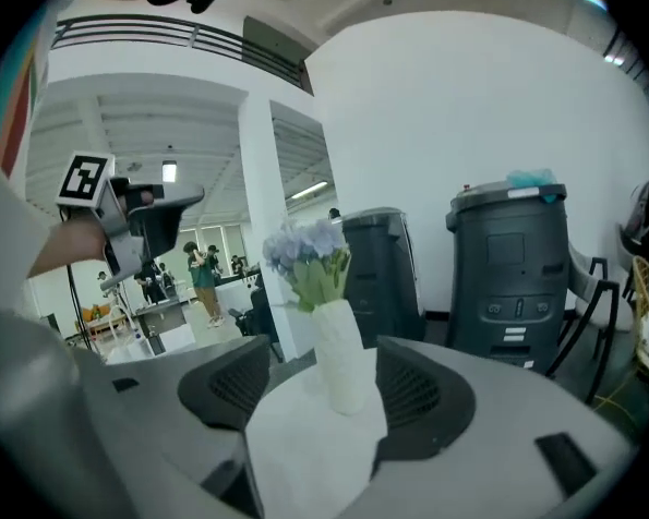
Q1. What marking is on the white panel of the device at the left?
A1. It has a black and white square marker pattern, like a fiducial tag.

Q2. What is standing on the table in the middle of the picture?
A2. It is a vase holding flowers with green leaves.

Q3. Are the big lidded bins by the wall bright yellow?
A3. No, the big lidded bins are dark grey or black.

Q4. What's the as-the-crow-flies distance from the white textured vase near column 340, row 351 to point column 418, row 182, in m? Reply in plain English.
A4. Straight-line distance, the white textured vase near column 340, row 351 to point column 418, row 182: 1.54 metres.

